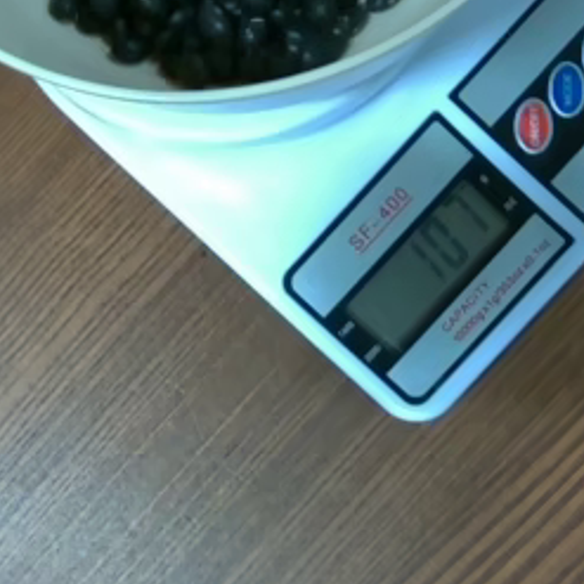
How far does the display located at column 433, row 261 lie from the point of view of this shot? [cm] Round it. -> The camera is 22 centimeters from the display located at column 433, row 261.
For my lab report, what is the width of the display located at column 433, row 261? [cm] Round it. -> I'd say 2 centimeters.
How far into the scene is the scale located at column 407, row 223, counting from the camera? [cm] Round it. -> The scale located at column 407, row 223 sits about 22 centimeters away.
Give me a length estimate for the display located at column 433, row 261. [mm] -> Maybe 51 millimeters.
